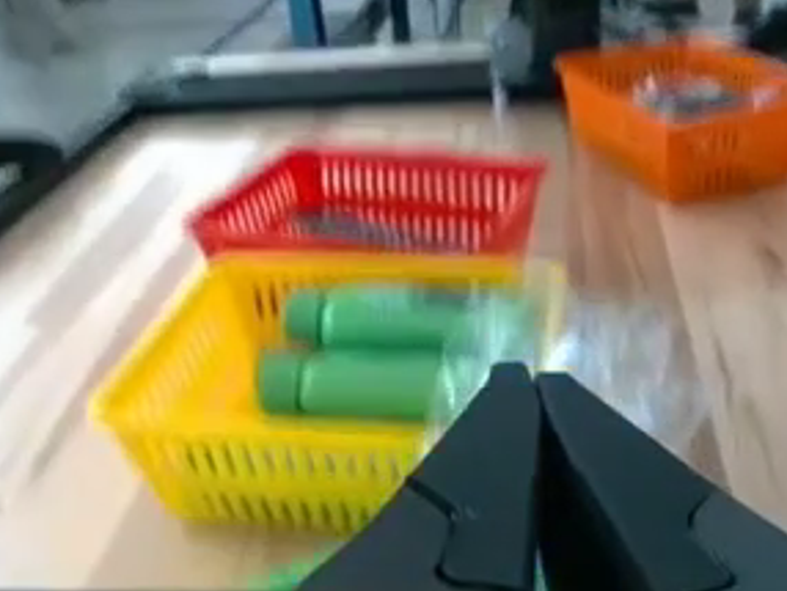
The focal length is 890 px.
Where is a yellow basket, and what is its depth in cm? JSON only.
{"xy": [246, 468], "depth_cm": 34.7}
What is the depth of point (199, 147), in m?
0.843
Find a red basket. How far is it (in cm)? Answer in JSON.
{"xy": [425, 202], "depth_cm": 55.7}
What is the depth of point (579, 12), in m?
0.722
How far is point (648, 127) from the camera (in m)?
0.601
